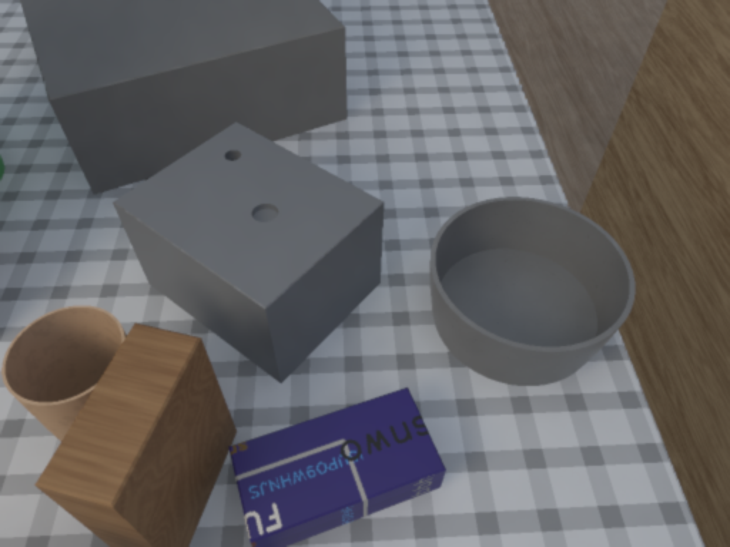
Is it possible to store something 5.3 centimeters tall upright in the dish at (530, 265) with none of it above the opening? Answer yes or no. no
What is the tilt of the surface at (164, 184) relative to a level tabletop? 0 degrees
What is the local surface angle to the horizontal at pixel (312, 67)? 90 degrees
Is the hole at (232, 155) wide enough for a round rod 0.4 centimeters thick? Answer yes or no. yes
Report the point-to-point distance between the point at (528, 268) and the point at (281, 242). 13.6 centimeters
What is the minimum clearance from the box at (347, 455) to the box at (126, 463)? 0.5 centimeters
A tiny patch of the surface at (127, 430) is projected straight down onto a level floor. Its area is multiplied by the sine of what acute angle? 90 degrees
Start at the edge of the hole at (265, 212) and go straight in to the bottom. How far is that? 0.3 centimeters
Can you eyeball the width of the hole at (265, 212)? 1.2 centimeters
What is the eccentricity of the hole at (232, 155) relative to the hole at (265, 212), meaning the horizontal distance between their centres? 4.3 centimeters
